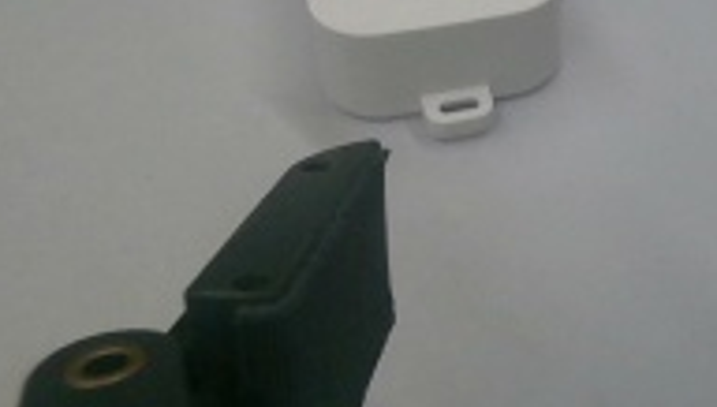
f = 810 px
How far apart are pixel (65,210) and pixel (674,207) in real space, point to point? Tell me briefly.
Just about 152 millimeters.
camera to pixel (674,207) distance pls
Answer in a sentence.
It's roughly 198 millimeters from the lens.
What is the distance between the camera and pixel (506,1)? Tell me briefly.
202 millimeters or so.
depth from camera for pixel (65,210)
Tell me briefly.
Approximately 219 millimeters.
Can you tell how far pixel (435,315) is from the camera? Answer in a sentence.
I'd say 189 millimeters.
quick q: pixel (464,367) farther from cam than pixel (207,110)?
No.
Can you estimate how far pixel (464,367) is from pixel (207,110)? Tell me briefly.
Around 104 millimeters.
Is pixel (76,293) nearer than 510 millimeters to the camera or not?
Yes.
